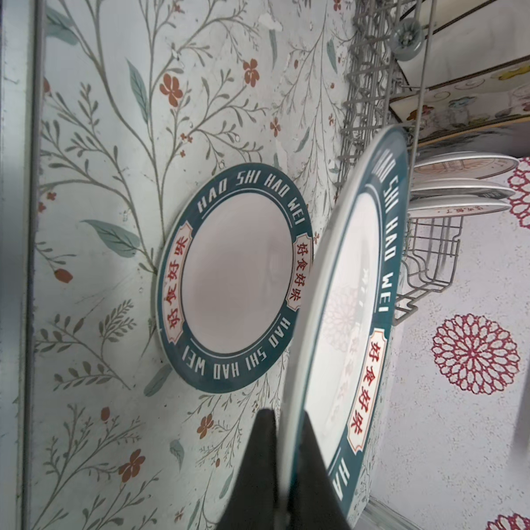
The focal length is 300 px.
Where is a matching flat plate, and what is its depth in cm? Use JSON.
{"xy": [234, 275], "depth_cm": 25.0}
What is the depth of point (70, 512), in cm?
17.8
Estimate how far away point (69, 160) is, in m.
0.15
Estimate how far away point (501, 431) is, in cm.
65.4
